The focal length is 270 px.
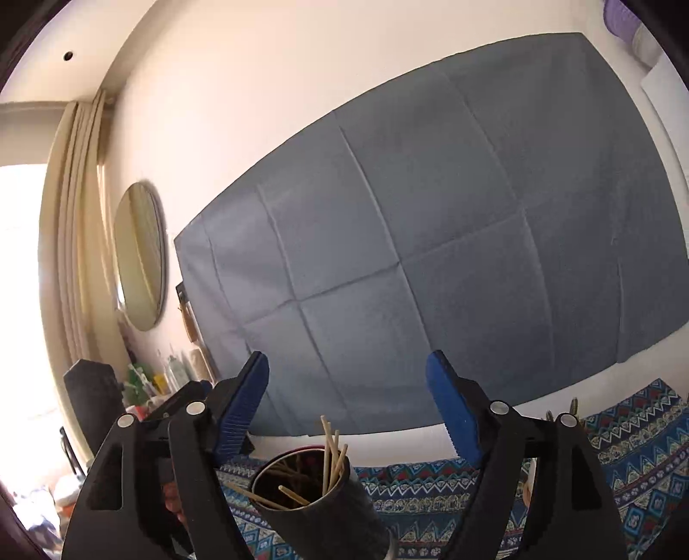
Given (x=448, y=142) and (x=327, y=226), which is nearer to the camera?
(x=448, y=142)

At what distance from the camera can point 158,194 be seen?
0.684 m

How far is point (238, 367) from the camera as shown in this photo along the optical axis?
619 millimetres

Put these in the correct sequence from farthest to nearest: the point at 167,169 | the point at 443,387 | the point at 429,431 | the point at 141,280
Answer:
the point at 141,280 → the point at 167,169 → the point at 429,431 → the point at 443,387

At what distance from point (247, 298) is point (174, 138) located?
0.602 meters

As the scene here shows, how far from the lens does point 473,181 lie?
0.338 m

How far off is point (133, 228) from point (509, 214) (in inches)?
45.48

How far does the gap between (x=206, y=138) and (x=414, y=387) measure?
0.762 metres

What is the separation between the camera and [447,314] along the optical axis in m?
0.386

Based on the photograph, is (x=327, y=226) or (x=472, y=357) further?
(x=327, y=226)

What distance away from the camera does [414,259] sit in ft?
1.297

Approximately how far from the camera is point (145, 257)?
0.743 metres

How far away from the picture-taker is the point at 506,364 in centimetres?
35.5

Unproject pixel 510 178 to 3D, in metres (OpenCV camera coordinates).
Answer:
(0.248, -0.163, 0.312)

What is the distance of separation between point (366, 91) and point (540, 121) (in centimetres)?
30.3

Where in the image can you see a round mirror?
(140, 259)

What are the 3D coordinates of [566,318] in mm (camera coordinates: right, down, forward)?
(348, 49, 302)

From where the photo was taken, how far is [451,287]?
377mm
